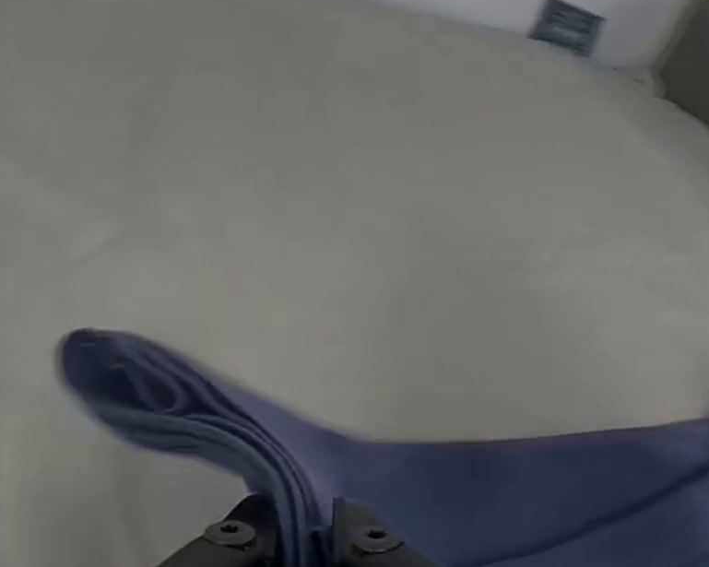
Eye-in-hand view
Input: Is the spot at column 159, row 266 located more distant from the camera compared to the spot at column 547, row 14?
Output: no
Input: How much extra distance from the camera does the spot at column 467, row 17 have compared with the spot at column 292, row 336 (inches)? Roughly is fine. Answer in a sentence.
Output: The front-to-back separation from the spot at column 292, row 336 back to the spot at column 467, row 17 is 31 in.
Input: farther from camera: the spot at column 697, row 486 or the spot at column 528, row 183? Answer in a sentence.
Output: When the spot at column 697, row 486 and the spot at column 528, row 183 are compared by camera distance, the farther is the spot at column 528, row 183.
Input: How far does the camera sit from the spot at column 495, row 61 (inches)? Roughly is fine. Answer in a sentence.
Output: The distance between the camera and the spot at column 495, row 61 comes out to 36 in.
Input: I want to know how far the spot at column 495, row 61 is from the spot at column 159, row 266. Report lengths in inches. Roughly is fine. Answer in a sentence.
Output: The actual distance between the spot at column 495, row 61 and the spot at column 159, row 266 is close to 31 in.
